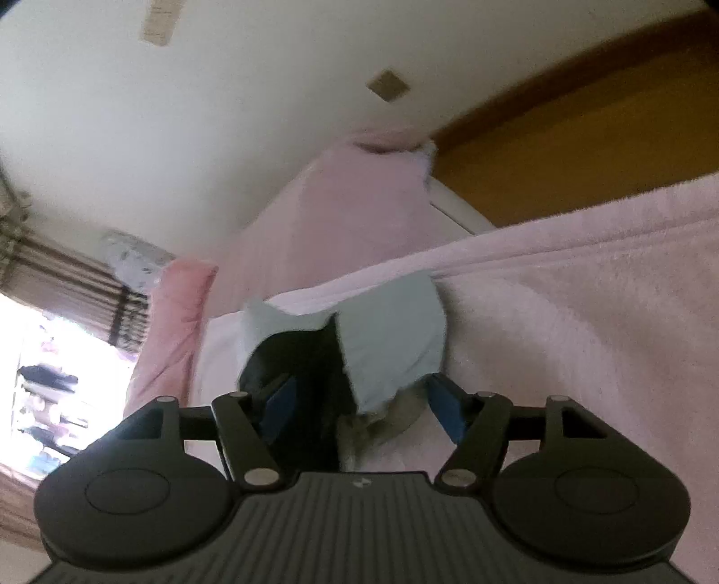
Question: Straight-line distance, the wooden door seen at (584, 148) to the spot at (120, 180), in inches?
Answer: ~73.1 in

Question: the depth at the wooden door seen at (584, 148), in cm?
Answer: ~60.1 cm

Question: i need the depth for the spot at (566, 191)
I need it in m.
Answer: ~0.631 m

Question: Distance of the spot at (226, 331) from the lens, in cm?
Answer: ~50.4 cm

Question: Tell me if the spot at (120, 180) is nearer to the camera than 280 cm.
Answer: yes

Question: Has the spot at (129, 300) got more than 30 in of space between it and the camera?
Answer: yes

